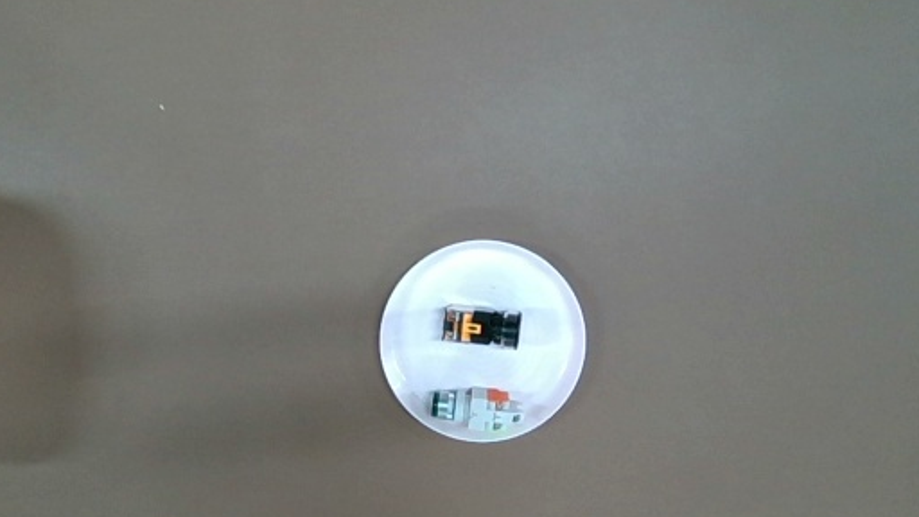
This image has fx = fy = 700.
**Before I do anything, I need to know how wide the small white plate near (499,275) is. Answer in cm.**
18.3 cm

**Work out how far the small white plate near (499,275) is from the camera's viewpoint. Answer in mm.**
629 mm

